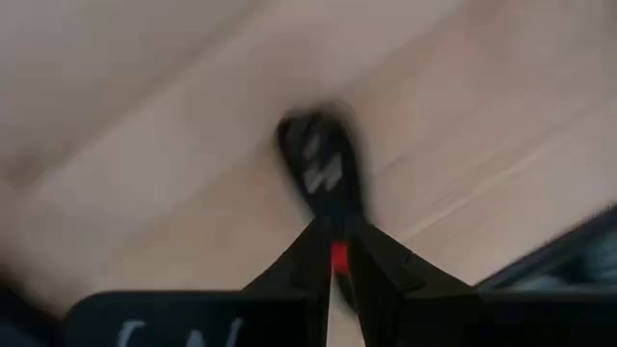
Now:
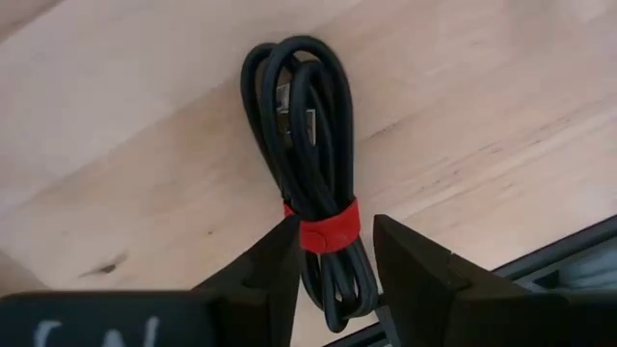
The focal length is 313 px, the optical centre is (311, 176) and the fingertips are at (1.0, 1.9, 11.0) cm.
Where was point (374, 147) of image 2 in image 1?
[390, 175]
